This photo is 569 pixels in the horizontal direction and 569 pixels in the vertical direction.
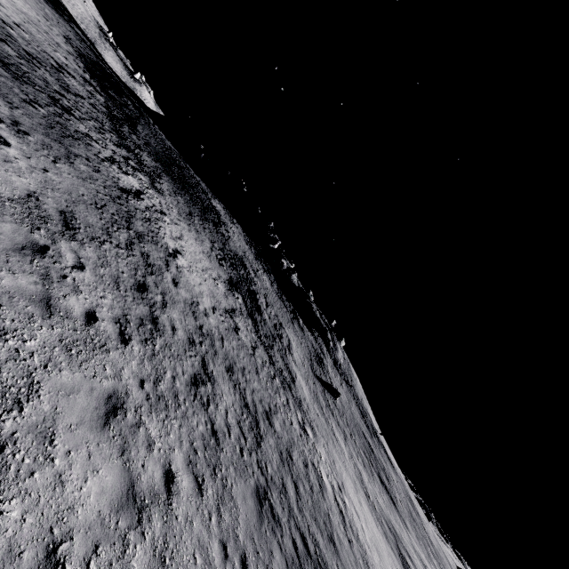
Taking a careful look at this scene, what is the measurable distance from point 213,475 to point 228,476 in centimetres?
74

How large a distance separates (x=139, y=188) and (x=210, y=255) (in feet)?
29.3

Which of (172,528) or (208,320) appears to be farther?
(208,320)

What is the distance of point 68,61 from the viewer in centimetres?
2489

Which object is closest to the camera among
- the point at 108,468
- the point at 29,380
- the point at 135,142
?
the point at 29,380

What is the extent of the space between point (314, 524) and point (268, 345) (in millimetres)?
15264

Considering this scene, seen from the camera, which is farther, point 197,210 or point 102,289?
point 197,210

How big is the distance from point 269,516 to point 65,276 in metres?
8.98

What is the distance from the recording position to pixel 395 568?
19.4 metres

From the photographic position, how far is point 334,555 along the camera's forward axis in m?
11.4

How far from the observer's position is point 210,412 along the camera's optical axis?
9453 millimetres

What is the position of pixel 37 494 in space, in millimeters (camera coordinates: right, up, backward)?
(-3196, -2724, -3686)

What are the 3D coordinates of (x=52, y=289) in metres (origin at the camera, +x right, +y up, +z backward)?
(-5.17, -0.11, -6.35)

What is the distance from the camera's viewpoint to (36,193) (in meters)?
8.25

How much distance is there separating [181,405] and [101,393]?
111 inches

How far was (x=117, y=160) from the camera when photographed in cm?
1872

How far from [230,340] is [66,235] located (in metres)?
10.4

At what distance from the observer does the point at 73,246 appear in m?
8.25

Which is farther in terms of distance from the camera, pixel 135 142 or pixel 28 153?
pixel 135 142

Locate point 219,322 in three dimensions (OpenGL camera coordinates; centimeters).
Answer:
(-397, -230, -1730)

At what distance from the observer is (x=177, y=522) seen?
17.9 feet

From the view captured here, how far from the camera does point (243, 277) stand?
33.4 meters

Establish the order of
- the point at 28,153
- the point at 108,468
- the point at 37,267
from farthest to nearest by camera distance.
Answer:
the point at 28,153
the point at 37,267
the point at 108,468
